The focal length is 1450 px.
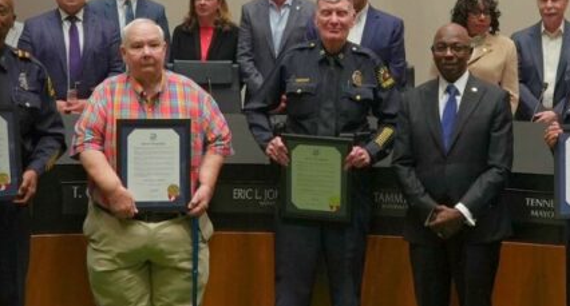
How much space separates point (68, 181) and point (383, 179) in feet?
4.53

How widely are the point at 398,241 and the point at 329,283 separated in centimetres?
38

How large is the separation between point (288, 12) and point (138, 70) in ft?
6.67

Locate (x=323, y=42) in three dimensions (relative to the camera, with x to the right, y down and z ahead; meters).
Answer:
(0.16, -0.47, 6.13)

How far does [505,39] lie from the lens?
6.78m

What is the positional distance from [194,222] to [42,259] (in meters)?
0.83

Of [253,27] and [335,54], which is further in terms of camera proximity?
[253,27]

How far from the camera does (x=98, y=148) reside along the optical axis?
19.2 ft

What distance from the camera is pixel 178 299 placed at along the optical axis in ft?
19.9

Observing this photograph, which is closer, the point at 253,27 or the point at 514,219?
the point at 514,219

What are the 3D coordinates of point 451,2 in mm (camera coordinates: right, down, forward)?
(1075, -977, 9305)

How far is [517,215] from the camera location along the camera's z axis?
6288 mm

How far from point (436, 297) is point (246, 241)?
942 millimetres

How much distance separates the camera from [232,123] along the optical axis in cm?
665

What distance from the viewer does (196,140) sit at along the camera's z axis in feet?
19.6

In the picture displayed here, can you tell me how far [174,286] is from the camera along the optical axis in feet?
19.9

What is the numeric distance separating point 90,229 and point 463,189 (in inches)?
61.0

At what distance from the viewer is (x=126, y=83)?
590 cm

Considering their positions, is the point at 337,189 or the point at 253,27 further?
the point at 253,27

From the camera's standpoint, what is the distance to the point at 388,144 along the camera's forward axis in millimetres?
6110

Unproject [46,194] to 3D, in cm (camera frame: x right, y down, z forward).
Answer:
(-104, 18, 642)
